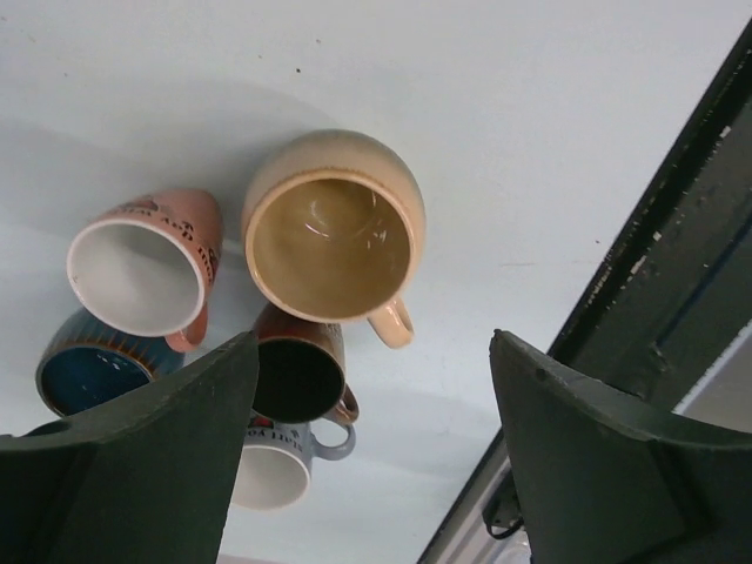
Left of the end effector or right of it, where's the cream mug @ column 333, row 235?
left
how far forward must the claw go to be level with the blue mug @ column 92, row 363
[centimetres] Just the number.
8.9
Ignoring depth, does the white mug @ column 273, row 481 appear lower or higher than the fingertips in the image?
lower
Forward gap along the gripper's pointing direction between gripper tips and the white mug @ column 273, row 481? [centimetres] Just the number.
1.9
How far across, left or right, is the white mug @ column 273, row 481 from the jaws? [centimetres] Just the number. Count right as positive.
-7.5
